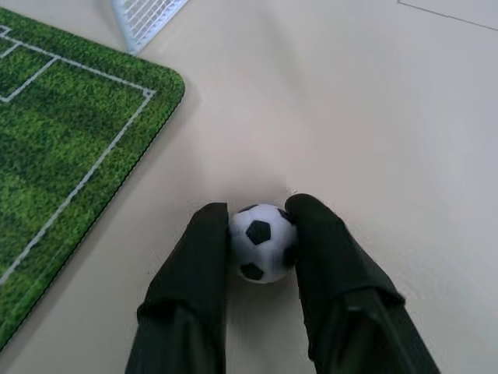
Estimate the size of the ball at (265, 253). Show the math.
Physical size ≈ 2.1 cm
Edges: (260, 204), (268, 282)
Size in pixels = √((268 − 260)² + (282 − 204)²) = 78 px
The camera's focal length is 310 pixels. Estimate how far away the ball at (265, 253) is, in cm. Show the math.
Distance from the camera = focal length × physical size ÷ size in pixels = 310 × 2.1 ÷ 78 = 8.3 cm
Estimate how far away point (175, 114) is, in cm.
12.2
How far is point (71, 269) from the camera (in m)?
0.091
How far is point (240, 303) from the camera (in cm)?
8.9
